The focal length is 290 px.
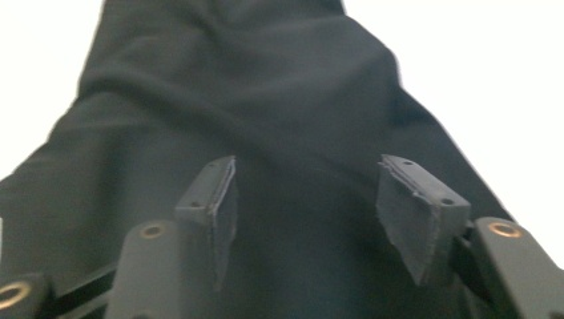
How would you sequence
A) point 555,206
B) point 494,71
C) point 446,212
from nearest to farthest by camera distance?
1. point 446,212
2. point 555,206
3. point 494,71

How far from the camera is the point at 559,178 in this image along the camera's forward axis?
14.4cm

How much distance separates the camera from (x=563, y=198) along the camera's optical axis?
139mm

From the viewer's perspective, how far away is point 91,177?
0.601 ft

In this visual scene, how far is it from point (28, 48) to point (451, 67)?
324 mm

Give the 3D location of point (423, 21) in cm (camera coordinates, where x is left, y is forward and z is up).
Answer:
(-10.4, 21.1, 10.1)

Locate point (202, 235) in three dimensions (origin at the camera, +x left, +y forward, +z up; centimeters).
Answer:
(1.8, 6.5, -1.7)

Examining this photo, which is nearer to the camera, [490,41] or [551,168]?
[551,168]

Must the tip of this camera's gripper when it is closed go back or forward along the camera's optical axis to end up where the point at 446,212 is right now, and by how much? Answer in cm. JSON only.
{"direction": "back", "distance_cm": 4.2}

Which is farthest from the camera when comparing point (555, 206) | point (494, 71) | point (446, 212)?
point (494, 71)

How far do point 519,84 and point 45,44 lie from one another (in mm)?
349

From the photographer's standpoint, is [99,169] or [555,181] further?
[99,169]

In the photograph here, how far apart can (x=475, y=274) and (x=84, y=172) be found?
210 mm

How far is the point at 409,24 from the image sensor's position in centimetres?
21.2

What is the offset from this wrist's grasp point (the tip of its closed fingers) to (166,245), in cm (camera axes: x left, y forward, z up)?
(3.3, -5.3, -1.1)

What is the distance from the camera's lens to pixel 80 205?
0.175 meters

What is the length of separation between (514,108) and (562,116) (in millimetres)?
23

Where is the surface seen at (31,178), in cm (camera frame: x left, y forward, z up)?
(16.1, 18.4, -1.3)

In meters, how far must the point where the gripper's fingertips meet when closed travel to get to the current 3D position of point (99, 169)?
0.146

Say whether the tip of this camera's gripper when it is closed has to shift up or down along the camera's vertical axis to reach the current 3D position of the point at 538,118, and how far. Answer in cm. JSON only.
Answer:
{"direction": "up", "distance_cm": 2.9}

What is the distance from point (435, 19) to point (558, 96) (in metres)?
0.093

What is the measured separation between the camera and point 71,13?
0.840ft

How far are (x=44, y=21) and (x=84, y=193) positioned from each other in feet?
0.597

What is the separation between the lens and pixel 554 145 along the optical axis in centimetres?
15.3

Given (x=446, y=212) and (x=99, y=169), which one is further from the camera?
(x=99, y=169)

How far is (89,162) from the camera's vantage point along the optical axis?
0.188 m

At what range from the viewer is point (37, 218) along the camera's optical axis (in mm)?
171
